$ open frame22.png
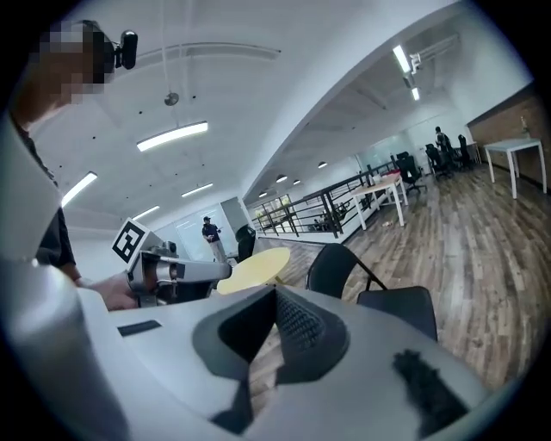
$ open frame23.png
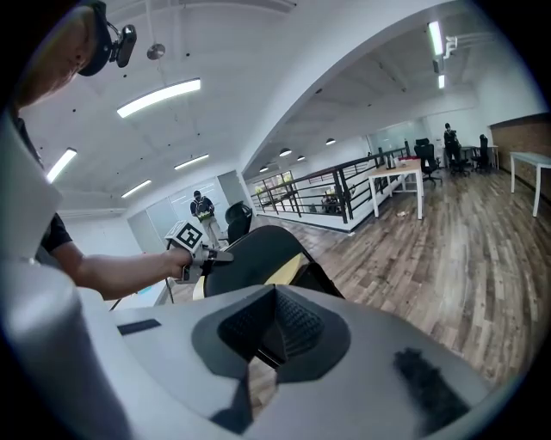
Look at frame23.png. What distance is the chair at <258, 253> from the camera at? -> That's 47 centimeters.
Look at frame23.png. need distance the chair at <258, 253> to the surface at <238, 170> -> About 524 centimeters.
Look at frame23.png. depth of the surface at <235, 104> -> That's 277 centimeters.
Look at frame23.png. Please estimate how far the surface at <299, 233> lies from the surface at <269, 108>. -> Roughly 255 centimeters.
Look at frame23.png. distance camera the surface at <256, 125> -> Approximately 276 centimeters.
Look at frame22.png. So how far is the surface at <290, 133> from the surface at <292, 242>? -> Roughly 258 centimeters in a straight line.
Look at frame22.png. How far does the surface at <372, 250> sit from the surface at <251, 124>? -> My estimate is 360 centimeters.
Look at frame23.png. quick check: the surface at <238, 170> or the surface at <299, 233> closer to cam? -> The surface at <299, 233> is in front.
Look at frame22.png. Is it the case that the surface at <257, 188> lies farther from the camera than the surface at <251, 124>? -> yep
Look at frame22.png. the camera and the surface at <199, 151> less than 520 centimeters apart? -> yep
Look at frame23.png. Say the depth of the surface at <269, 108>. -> Its depth is about 206 centimeters.
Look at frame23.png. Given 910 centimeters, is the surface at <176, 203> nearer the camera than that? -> yep
